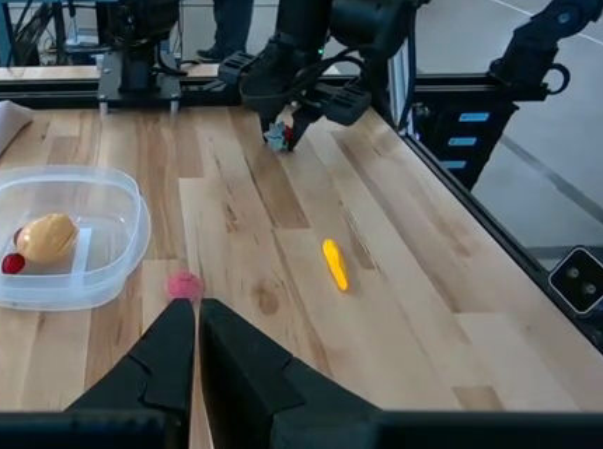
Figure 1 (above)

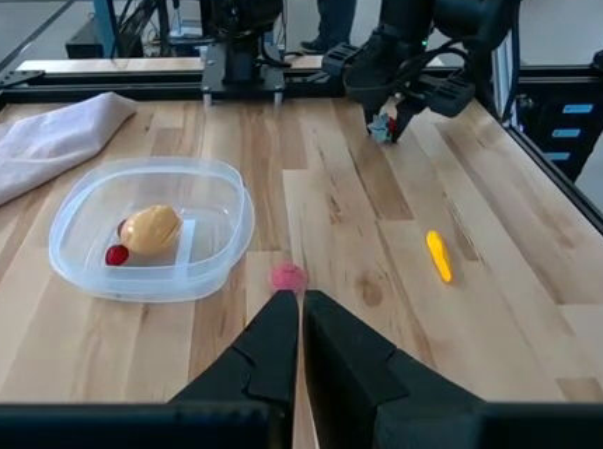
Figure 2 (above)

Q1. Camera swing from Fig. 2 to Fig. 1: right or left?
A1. right

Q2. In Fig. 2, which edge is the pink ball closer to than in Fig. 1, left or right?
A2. right

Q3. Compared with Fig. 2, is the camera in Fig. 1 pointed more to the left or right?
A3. right

